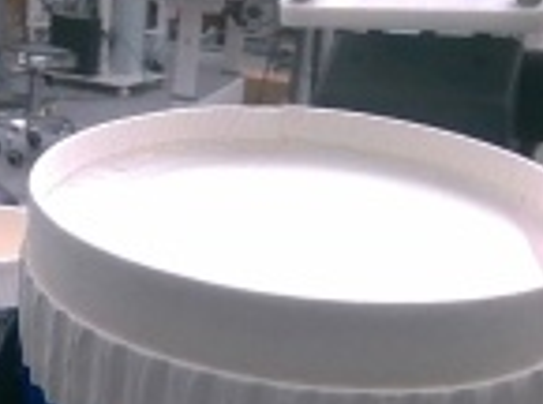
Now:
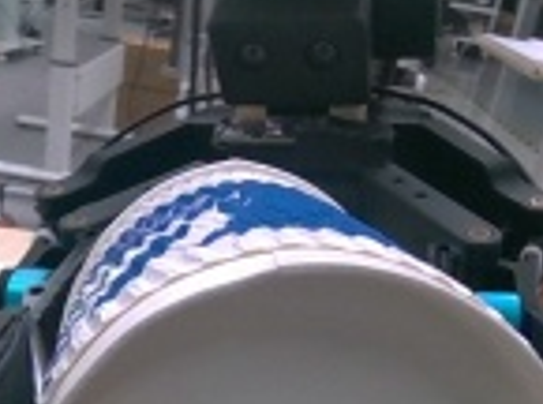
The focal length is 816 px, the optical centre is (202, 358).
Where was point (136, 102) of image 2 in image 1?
hidden
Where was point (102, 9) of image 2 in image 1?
[224, 43]
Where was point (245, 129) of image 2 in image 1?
hidden
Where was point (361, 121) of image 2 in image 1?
hidden
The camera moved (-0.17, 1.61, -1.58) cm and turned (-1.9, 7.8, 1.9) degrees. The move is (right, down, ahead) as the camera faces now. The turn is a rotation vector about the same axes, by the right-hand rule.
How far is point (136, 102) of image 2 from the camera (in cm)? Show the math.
In image 1: hidden, so can't triangulate
Estimated depth ≈ 331.2 cm
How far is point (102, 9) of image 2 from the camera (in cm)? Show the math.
In image 1: (224, 43)
Lens distortion: small
Corrected for the turn = (224, 43) rotated by (1.9, -7.8, -1.9) degrees = (101, 11)
Shift in y = 11 − 9 = 2 px, too small to triangulate
Estimated depth ≈ 332.9 cm
